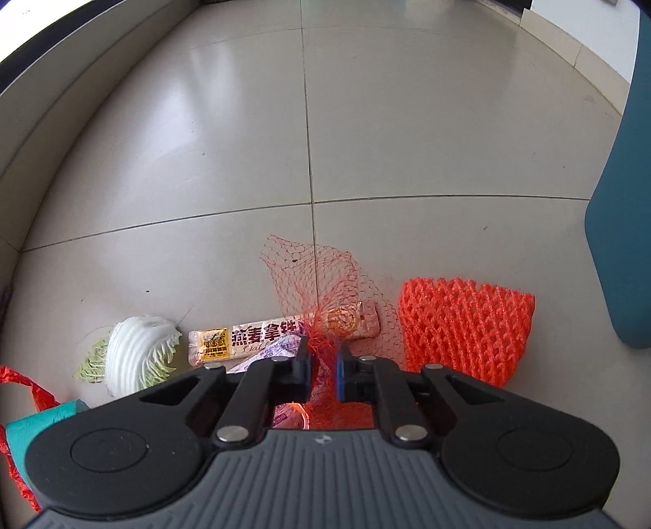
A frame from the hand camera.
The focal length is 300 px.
1. Work out which of pixel 483,359 and pixel 363,44 is closer to the camera.
pixel 483,359
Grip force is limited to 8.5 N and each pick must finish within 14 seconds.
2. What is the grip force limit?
8.5 N
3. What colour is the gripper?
The gripper is black and dark grey.
4. closer to camera: the pale glossy tiled floor located at 366,142 or pixel 432,336?
pixel 432,336
5. In terms of depth, which comes first from the camera: pixel 488,44 or the orange foam fruit-netting sleeve located at 464,330?
the orange foam fruit-netting sleeve located at 464,330
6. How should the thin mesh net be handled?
Pinch a bunched part and lift slowly so it doesn't snag on other items.
7. distance from the pale glossy tiled floor located at 366,142 to the orange foam fruit-netting sleeve located at 464,330? [centimetres]
24.1 centimetres
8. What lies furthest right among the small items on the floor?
a foam fruit-netting sleeve
